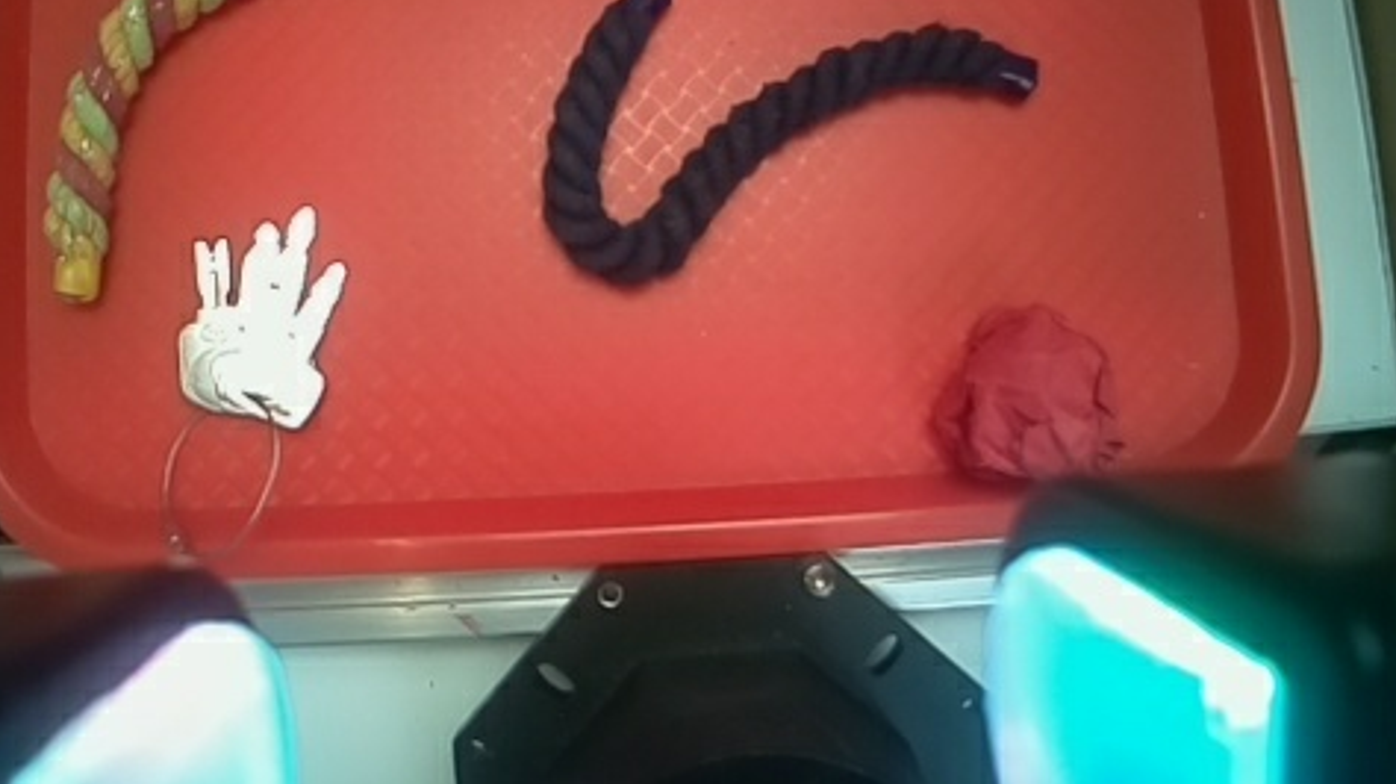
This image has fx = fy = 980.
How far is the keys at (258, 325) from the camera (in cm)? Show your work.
True size ≈ 5.9 cm
Edge pixels: (242, 416), (276, 228)
Apparent size = √((276 − 242)² + (416 − 228)²) = 191 px
Distance from the camera = focal length × true size ÷ apparent size = 980 × 5.9 ÷ 191 = 30.3 cm
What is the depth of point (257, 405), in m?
0.294
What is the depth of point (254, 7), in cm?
30.7
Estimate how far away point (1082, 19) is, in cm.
31.3
